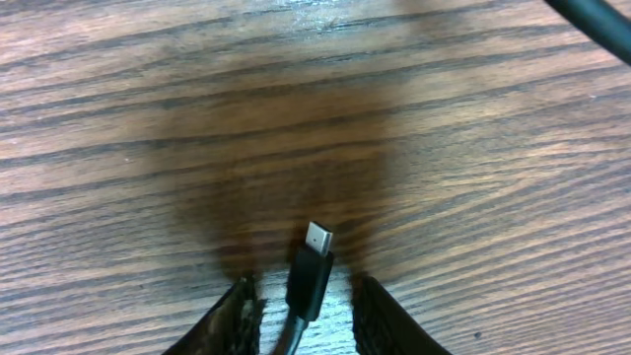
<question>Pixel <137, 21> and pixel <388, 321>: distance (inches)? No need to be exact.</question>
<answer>4 inches.</answer>
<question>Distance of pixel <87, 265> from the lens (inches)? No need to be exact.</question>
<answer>4 inches.</answer>
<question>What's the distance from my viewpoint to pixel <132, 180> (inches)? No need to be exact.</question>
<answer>3 inches.</answer>
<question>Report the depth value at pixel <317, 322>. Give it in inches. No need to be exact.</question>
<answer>4 inches.</answer>
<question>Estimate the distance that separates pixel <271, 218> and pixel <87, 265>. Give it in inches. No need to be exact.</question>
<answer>2 inches.</answer>
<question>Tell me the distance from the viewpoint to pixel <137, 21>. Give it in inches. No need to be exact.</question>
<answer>3 inches.</answer>
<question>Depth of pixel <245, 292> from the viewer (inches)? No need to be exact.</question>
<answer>3 inches.</answer>
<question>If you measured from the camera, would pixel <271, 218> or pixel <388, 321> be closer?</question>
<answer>Pixel <388, 321>.</answer>
